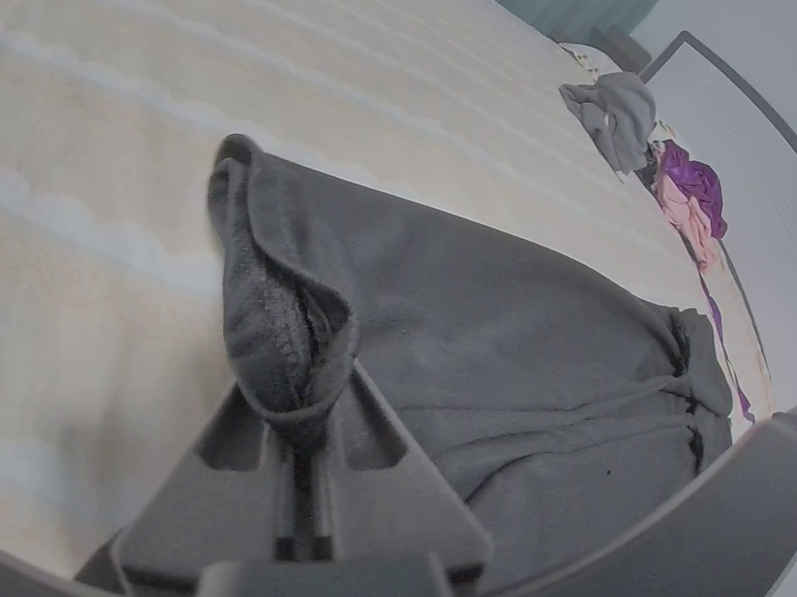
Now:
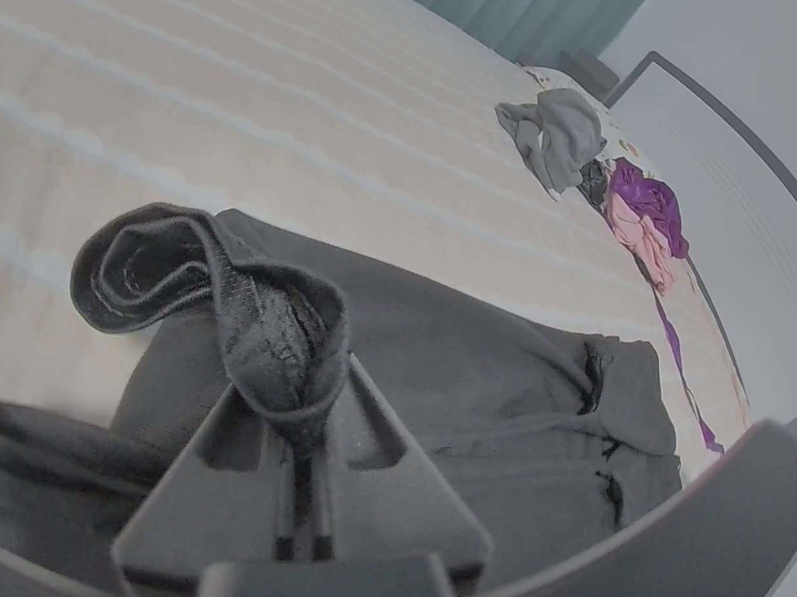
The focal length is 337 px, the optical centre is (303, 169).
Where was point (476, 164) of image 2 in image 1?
[564, 148]
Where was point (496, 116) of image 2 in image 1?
[560, 96]
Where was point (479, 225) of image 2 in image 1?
[583, 208]
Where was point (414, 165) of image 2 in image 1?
[526, 150]
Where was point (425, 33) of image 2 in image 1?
[478, 10]
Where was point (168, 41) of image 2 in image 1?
[284, 17]
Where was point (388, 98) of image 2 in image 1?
[484, 81]
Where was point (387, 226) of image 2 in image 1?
[529, 212]
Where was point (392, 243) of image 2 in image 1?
[537, 229]
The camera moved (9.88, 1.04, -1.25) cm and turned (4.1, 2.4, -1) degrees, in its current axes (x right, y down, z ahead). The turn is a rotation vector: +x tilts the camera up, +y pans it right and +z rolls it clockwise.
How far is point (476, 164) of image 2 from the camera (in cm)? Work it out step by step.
Same point in image 1: (564, 148)
Lens distortion: too large to triangulate
Depth ≈ 37.4 cm
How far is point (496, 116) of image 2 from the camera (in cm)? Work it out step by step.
Same point in image 1: (560, 96)
Lens distortion: too large to triangulate
Depth ≈ 54.4 cm
